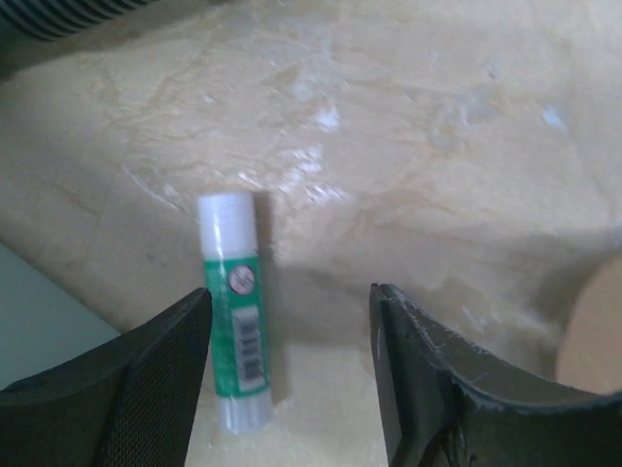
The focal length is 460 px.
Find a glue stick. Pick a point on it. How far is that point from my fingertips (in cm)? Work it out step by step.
Where the fingertips would meet: pixel (297, 290), depth ≈ 14.8 cm
Glue stick: pixel (228, 232), depth ≈ 15.6 cm
Ahead = object depth − fingertip depth = 15.6 − 14.8 = 0.8 cm
Right of the fingertips ≈ -2.4 cm
Down from the fingertips ≈ -1.8 cm
Straight-line distance = √(ahead² + right² + down²) = √(0.8² + (-2.4)² + (-1.8)²) = 3.1 cm
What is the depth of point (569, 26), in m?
0.152
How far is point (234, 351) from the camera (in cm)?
15.5
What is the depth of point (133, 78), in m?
0.182
